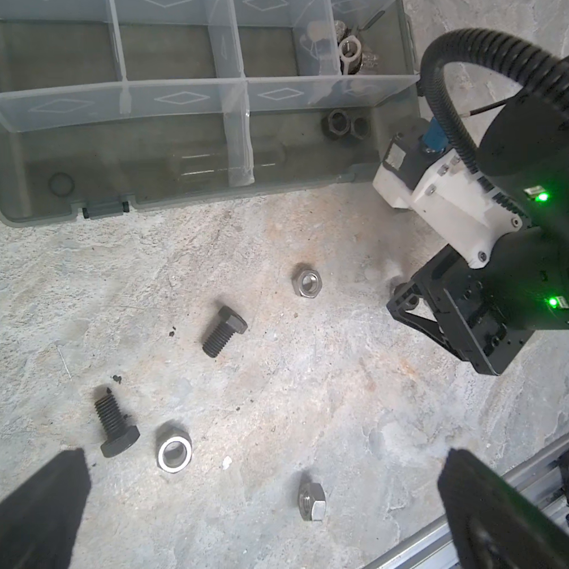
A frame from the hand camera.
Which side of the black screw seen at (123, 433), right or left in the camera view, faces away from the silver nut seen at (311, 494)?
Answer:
Left.
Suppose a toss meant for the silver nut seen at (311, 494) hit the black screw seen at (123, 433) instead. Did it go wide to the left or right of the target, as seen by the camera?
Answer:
Left.
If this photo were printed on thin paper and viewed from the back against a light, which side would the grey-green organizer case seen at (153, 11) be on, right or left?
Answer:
Right.
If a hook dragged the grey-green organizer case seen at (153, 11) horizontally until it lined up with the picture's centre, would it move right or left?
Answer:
Right.
